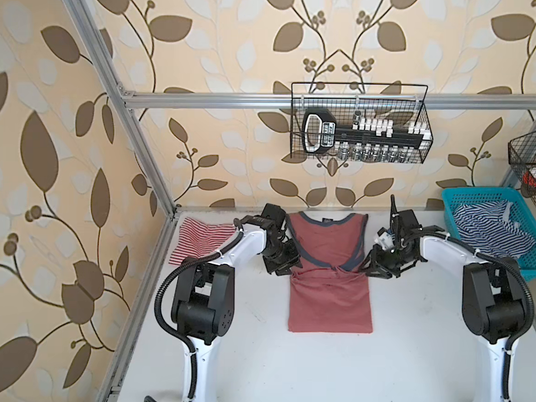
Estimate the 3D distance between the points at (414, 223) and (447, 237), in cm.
16.0
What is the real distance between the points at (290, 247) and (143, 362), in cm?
48.5
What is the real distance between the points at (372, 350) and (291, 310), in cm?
24.7
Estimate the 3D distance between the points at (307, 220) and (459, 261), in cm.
62.7
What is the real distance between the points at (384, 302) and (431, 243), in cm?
30.2
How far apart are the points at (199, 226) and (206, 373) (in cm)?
64.4
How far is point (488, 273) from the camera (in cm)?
62.1
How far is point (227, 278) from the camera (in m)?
0.563
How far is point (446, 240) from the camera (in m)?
0.712
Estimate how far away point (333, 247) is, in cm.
111.5
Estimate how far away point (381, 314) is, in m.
0.965
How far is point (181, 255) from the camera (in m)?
1.062
